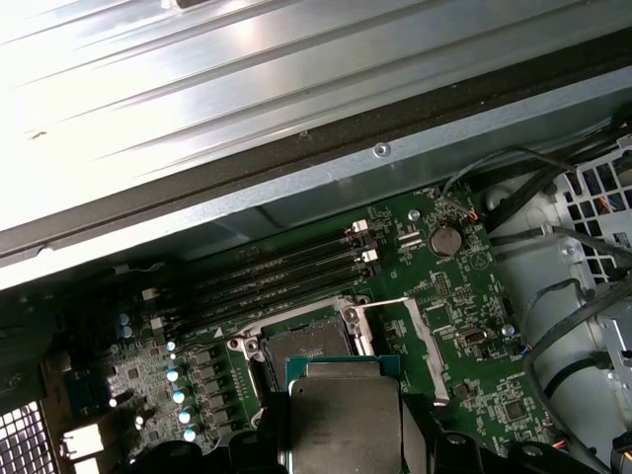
the spot at pixel (x=283, y=203) observed depth (metres):
0.192
the cpu near (x=341, y=416) distance from lens (metres):
0.141
the spot at pixel (x=196, y=49) camera range (metres):
0.308
the spot at pixel (x=106, y=455) depth from viewpoint (metres):
0.249
nearest pick (the spot at pixel (x=119, y=379), the spot at pixel (x=1, y=323)):
spot at pixel (x=1, y=323)
larger camera distance the spot at pixel (x=268, y=45) or the spot at pixel (x=42, y=396):
spot at pixel (x=268, y=45)
